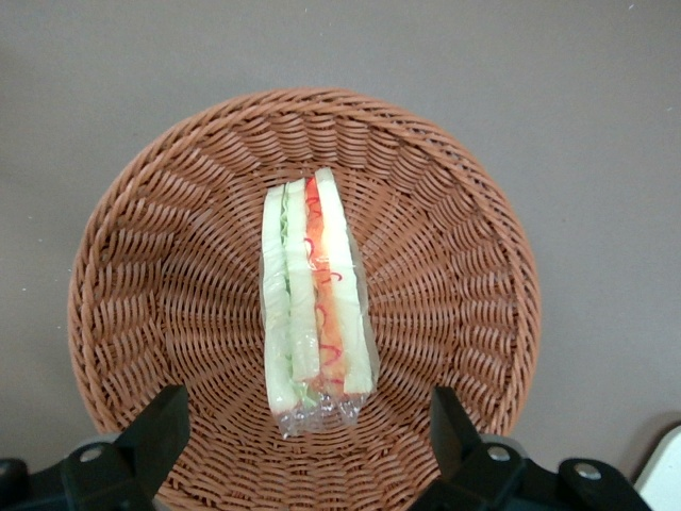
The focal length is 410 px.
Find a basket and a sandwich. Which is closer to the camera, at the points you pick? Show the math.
Basket: at (161, 276), depth ~ 29.1 cm
Sandwich: at (317, 302), depth ~ 20.3 cm
Compare the depths: 20.3 < 29.1
Closer to the camera: sandwich
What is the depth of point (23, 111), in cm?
28.5
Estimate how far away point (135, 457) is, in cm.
11.2
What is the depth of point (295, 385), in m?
0.182
